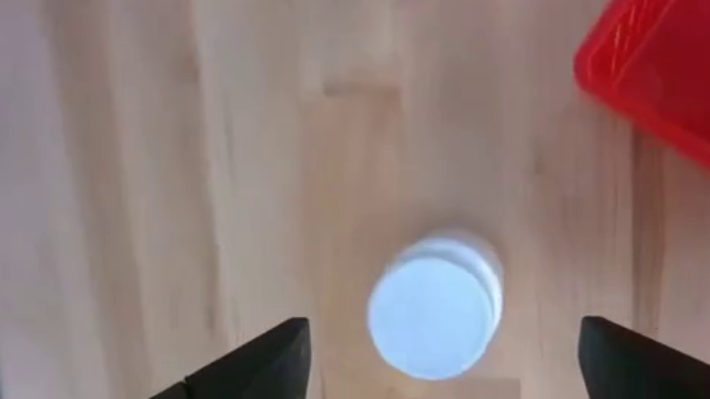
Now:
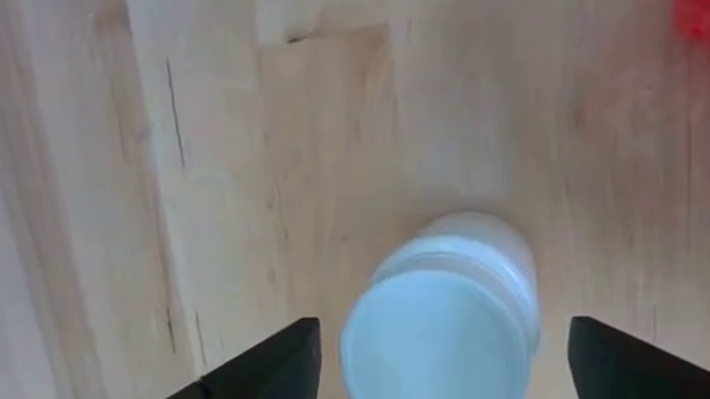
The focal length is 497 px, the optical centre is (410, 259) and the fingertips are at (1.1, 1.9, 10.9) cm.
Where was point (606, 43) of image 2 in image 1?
[557, 111]
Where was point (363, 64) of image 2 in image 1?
[380, 114]
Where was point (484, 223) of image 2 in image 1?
[467, 236]
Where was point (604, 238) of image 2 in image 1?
[554, 253]
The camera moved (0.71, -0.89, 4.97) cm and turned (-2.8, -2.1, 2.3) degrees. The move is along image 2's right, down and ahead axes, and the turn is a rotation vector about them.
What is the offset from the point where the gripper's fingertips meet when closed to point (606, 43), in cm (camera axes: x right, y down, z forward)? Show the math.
Match in image 1: (557, 111)
Lens distortion: small
With the camera's turn undone = (557, 111) rotated by (2.8, 2.1, -2.3) degrees = (573, 76)
Shift in x = 573 − 606 = -33 px
Pixels from centre = 573 − 410 = 163 px
Depth = (focal length × move right − pixels from centre × move ahead) / shift = (497 × 0.71 − 163 × 4.97) / (-33) = (352.87 − 810.11) / (-33) = -457.24 / (-33) = 13.9 cm
Right of the camera = (x − centre x) × depth / focal length = (606 − 410) × 13.9 / 497 = 5.5 cm
Down from the camera = (y − centre y) × depth / focal length = (43 − 259) × 13.9 / 497 = -6.0 cm
Offset = (right, down, depth) − fingertips = (5.5, -6.0, 13.9) − (1.1, 1.9, 10.9) = (4.4, -7.9, 3.0) cm
Is that point where the fingertips would close? no
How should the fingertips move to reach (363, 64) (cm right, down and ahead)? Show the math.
Match in image 1: (380, 114)
Lens distortion: small
With the camera's turn undone = (380, 114) rotated by (2.8, 2.1, -2.3) degrees = (392, 89)
Shift in x = 392 − 363 = 29 px
Pixels from centre = 392 − 410 = -18 px
Depth = (focal length × move right − pixels from centre × move ahead) / shift = (497 × 0.71 − (-18) × 4.97) / 29 = (352.87 − (-89.46)) / 29 = 442.33 / 29 = 15.3 cm
Right of the camera = (x − centre x) × depth / focal length = (363 − 410) × 15.3 / 497 = -1.4 cm
Down from the camera = (y − centre y) × depth / focal length = (64 − 259) × 15.3 / 497 = -6.0 cm
Offset = (right, down, depth) − fingertips = (-1.4, -6.0, 15.3) − (1.1, 1.9, 10.9) = (-2.5, -7.9, 4.4) cm
Is that point where the fingertips would close? no
